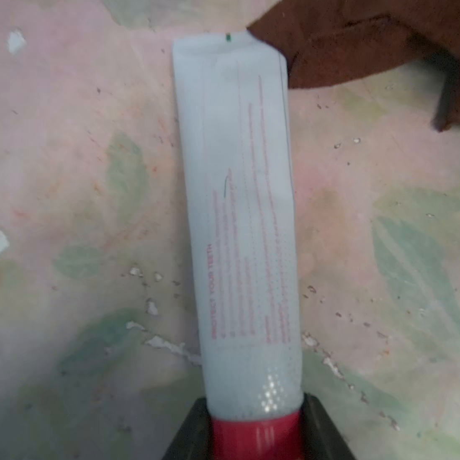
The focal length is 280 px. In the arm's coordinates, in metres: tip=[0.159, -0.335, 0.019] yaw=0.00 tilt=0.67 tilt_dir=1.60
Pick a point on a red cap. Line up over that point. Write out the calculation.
Red cap: pixel (260, 447)
Where the gripper would land: (256, 398)
Error right in the image ≈ 0.002 m
Error up in the image ≈ -0.006 m
Image right, in the arm's axes = (cos(yaw), sin(yaw)) = (cos(0.00), sin(0.00)) = (1.000, 0.000)
Image up, in the arm's axes = (-sin(yaw), cos(yaw)) = (0.000, 1.000)
Move = error right · image right + error up · image up = 0.002 · (1.000, 0.000) + (-0.006) · (0.000, 1.000) = (0.002, -0.006) m
Goal = tip + move = (0.159, -0.335) + (0.002, -0.006) = (0.161, -0.341) m
Length of the move = √(0.002² + (-0.006)²) = 0.006 m
Lined up before the move (within 0.02 m)? 0.006 < 0.02, so yes
